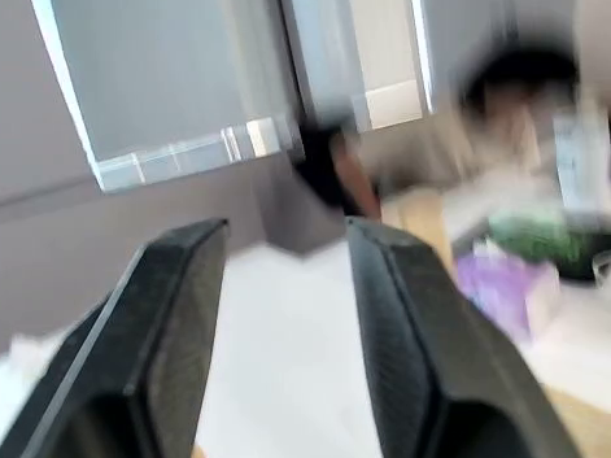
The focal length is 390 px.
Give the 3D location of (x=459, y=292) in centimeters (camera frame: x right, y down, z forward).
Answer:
(2.5, 1.0, 6.7)

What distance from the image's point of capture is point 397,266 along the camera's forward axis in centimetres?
6.9

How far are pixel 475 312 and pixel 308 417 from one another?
1.412ft

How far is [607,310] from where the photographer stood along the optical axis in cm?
54.1

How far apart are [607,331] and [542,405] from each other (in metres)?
0.564

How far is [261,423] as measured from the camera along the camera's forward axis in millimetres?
450

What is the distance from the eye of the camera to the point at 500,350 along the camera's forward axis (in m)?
0.062

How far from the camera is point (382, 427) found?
7.3 cm

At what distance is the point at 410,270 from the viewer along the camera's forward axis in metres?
0.068

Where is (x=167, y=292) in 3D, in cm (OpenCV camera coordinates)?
(-2.2, 1.0, 6.3)

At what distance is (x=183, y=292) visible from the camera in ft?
0.212

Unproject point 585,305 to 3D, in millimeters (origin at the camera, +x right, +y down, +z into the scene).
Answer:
(375, 102, 563)

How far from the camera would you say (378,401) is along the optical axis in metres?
0.074

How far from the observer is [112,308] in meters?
0.060
